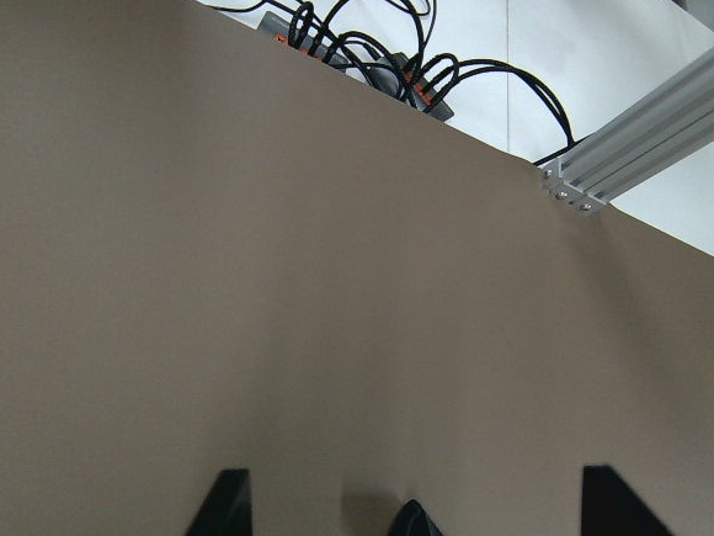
Q1. How much extra depth does the point at (520, 367) have over the point at (334, 381) (meters)?
A1. Around 0.084 meters, I think.

Q2. Tell me the distance between the camera and the point at (669, 207). Answer in meters.
A2. Its depth is about 0.797 meters.

Q3. Which one is closer up, the point at (312, 226) or the point at (105, 233)?
A3. The point at (105, 233) is nearer the lens.

